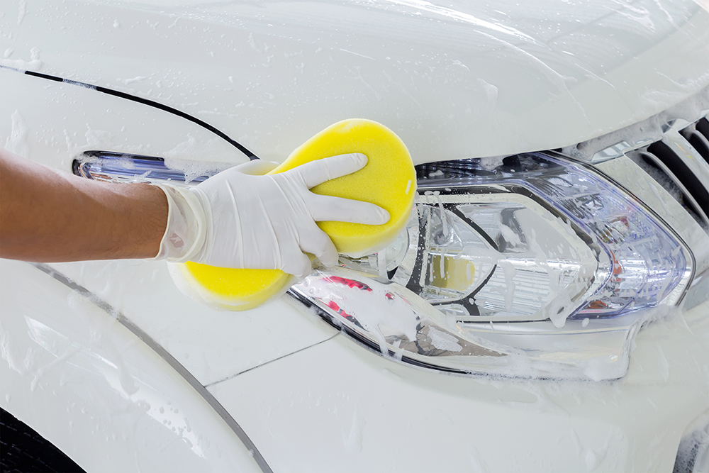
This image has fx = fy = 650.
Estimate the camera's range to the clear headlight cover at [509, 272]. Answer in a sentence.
I'd say 61.5 cm.
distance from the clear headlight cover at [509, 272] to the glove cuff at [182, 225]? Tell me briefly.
Around 30.7 cm.
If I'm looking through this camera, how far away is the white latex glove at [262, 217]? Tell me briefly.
63.3 cm.
